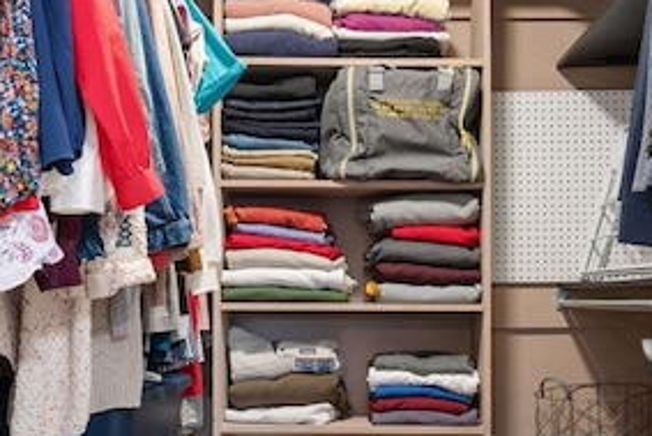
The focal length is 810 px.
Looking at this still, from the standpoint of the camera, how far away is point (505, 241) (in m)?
2.43

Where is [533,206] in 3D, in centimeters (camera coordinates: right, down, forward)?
(63, -3, 244)

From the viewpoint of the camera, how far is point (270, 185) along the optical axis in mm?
2226

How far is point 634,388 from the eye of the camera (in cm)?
236

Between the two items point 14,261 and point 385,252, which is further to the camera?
point 385,252

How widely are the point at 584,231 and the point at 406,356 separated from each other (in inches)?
26.3

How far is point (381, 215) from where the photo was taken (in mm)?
2273

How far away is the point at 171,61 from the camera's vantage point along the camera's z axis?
1.64 m

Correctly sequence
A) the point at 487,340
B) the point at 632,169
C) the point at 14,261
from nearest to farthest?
1. the point at 14,261
2. the point at 632,169
3. the point at 487,340

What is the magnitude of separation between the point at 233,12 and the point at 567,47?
39.7 inches

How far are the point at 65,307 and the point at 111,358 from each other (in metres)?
0.20

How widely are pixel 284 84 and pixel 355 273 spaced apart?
1.98ft

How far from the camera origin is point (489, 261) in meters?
2.19

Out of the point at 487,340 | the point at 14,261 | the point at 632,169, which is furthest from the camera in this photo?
the point at 487,340

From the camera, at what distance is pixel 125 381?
145 centimetres

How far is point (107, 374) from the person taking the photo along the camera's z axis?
142cm

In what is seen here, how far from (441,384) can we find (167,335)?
2.71 ft

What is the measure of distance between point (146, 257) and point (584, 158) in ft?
5.17

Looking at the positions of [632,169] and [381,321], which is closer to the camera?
[632,169]

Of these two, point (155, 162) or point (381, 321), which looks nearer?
point (155, 162)

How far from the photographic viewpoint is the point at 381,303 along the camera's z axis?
226 cm

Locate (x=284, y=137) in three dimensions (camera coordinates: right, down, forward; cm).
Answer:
(-11, -22, 229)

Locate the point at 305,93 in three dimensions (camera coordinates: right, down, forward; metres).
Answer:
(-0.06, -0.34, 2.29)
